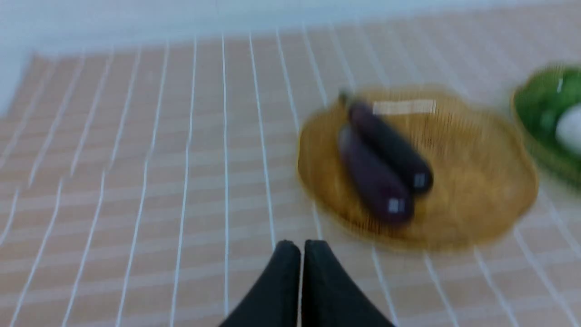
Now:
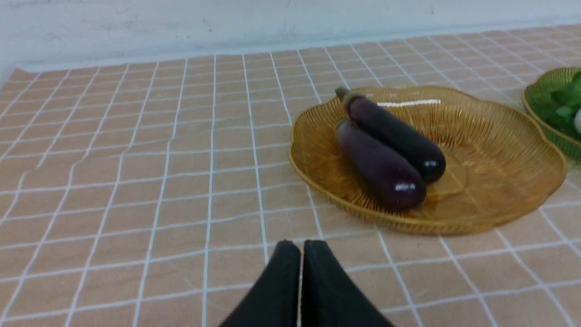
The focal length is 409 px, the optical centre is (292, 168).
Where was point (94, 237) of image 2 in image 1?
[129, 253]
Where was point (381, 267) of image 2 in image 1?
[374, 288]
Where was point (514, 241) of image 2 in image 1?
[488, 261]
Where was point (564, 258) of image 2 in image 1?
[532, 279]
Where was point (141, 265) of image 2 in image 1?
[171, 282]
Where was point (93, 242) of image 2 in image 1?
[128, 259]
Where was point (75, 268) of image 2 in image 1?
[116, 284]
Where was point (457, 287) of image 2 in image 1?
[438, 306]
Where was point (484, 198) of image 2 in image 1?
[468, 220]
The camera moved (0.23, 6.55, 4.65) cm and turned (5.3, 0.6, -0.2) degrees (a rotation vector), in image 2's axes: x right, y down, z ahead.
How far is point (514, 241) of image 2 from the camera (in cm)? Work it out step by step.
In image 1: (488, 261)
Lens distortion: small
With the camera's turn undone = (488, 261) rotated by (-5.3, -0.6, 0.2) degrees = (487, 302)
Parallax in y = 302 - 241 = 61 px
Pixels from centre = 302 - 168 = 134 px
Depth = (focal length × move down - pixels from centre × move ahead) / parallax = (409 × 6.55 - 134 × 4.65) / 61 = (2678.95 - 623.1) / 61 = 2055.85 / 61 = 33.7 cm
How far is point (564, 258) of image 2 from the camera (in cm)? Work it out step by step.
In image 1: (532, 279)
Lens distortion: small
With the camera's turn undone = (532, 279) rotated by (-5.3, -0.6, 0.2) degrees = (533, 321)
Parallax in y = 321 - 258 = 63 px
Pixels from centre = 321 - 168 = 153 px
Depth = (focal length × move down - pixels from centre × move ahead) / parallax = (409 × 6.55 - 153 × 4.65) / 63 = (2678.95 - 711.45) / 63 = 1967.5 / 63 = 31.2 cm
